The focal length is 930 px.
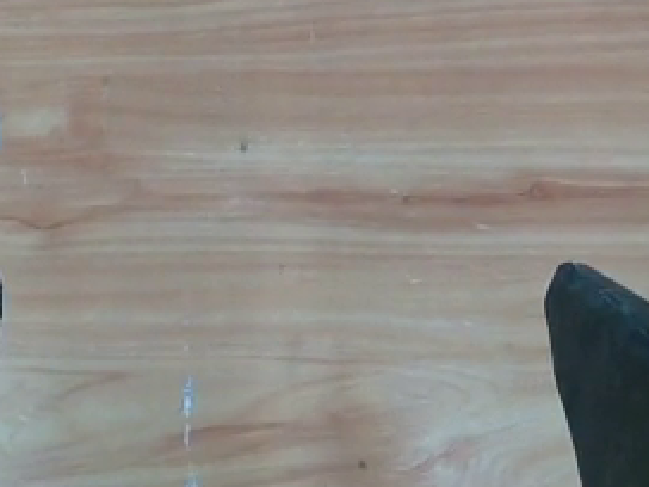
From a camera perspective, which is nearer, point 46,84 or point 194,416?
point 194,416

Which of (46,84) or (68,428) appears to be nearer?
(68,428)

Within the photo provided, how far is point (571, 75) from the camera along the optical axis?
1.314 feet

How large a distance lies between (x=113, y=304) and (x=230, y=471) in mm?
80

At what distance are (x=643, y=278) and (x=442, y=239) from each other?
0.272ft

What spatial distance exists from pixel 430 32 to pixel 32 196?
184mm

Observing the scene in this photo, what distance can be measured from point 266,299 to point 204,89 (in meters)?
0.095

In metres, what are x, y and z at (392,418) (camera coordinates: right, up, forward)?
(0.026, -0.067, 0.365)

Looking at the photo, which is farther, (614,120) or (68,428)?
(614,120)

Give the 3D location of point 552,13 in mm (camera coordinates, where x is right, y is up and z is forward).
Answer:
(101, 102, 407)

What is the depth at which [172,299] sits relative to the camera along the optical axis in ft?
1.225

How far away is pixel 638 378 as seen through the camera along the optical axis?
11.4 cm

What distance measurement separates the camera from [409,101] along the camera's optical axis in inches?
15.57

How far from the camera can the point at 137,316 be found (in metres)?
0.371

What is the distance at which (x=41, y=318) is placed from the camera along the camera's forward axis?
0.370 meters

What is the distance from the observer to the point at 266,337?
0.371 metres

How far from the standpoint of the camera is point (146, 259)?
1.236 ft

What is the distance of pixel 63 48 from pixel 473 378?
22.1cm

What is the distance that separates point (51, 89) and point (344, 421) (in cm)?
18.5

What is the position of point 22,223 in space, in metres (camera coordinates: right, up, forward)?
(-0.124, 0.009, 0.379)

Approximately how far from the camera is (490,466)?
1.190 ft
